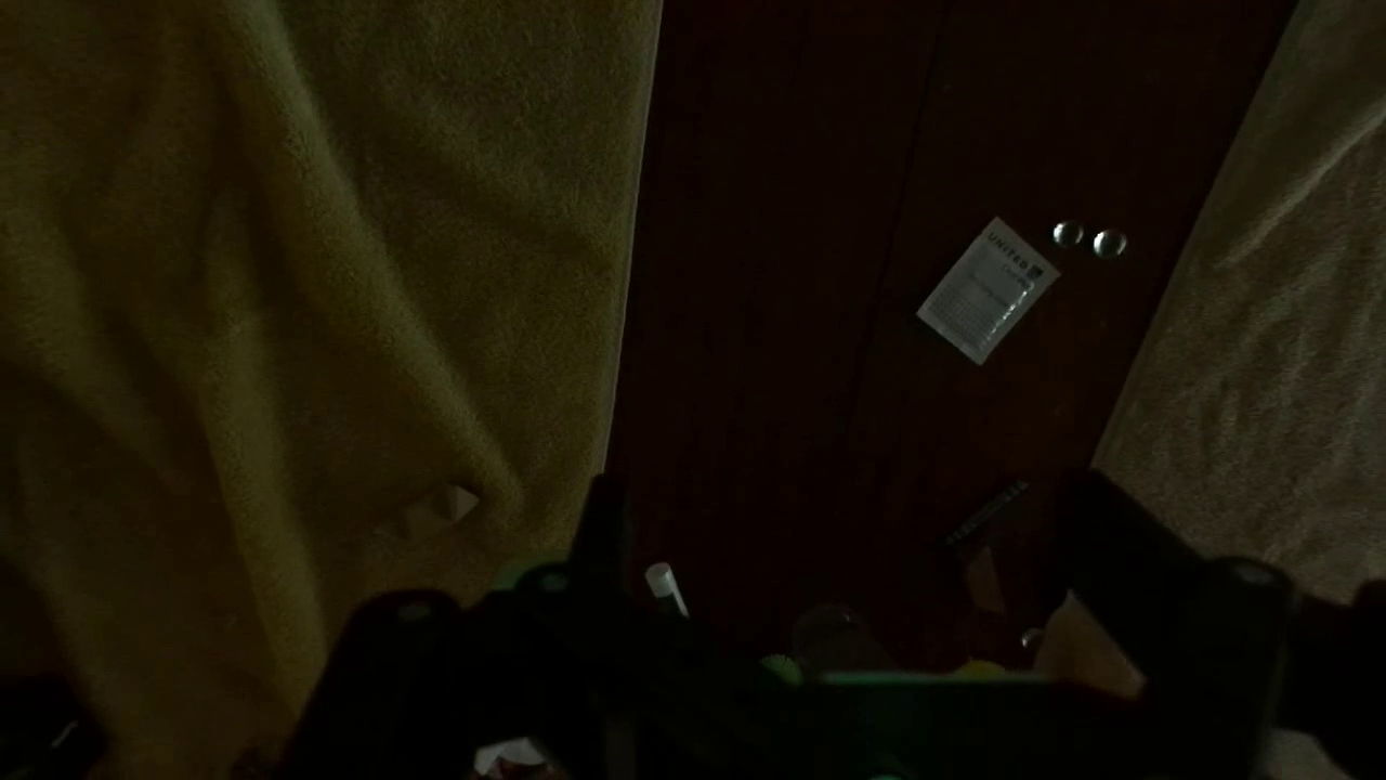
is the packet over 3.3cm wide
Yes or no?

Yes.

